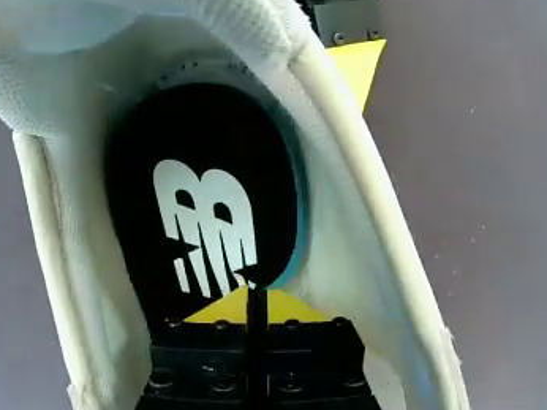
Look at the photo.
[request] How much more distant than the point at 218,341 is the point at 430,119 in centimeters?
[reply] approx. 5.5 cm
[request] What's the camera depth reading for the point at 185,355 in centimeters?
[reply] approx. 7.6 cm
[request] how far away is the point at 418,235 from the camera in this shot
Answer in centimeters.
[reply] approx. 14.2 cm
